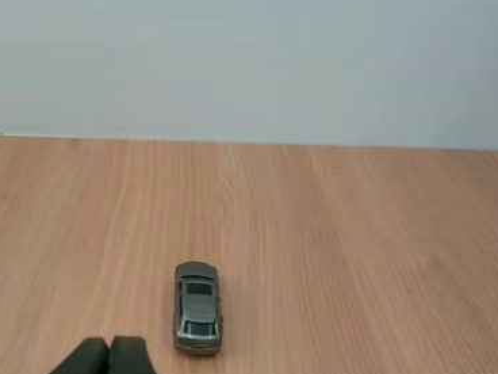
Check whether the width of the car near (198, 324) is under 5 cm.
yes

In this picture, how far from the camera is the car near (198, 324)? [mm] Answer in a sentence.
The camera sees the car near (198, 324) at a depth of 277 mm.

